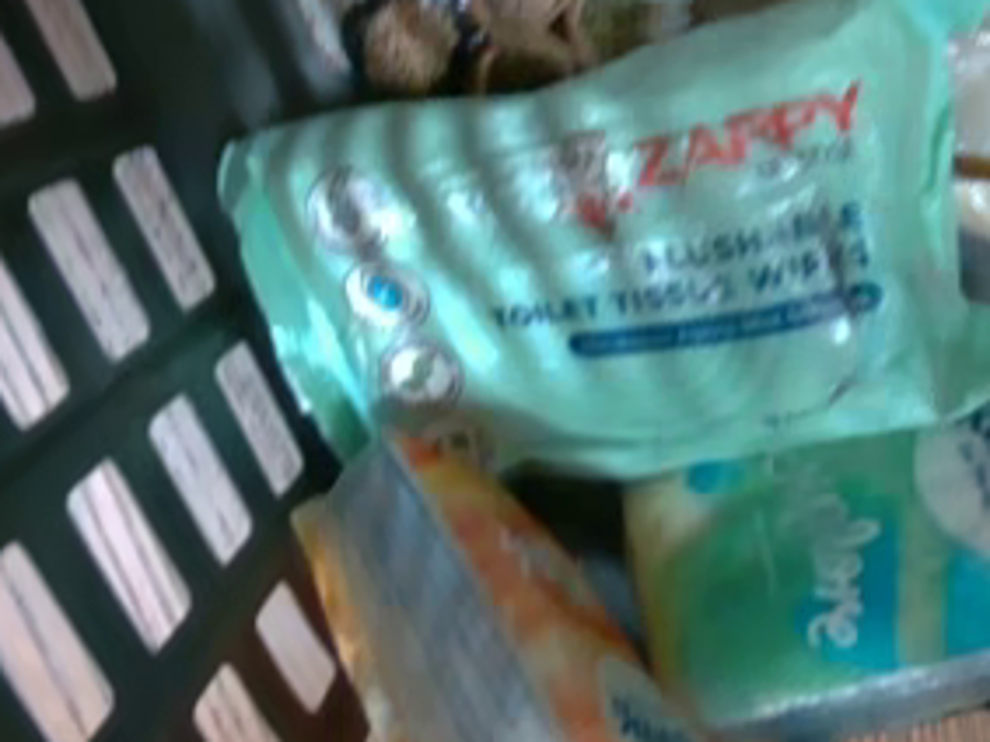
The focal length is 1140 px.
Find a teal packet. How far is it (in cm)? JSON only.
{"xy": [606, 274], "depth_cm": 17.5}
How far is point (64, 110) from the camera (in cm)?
16.7
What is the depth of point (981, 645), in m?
0.172
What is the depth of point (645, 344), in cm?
18.0
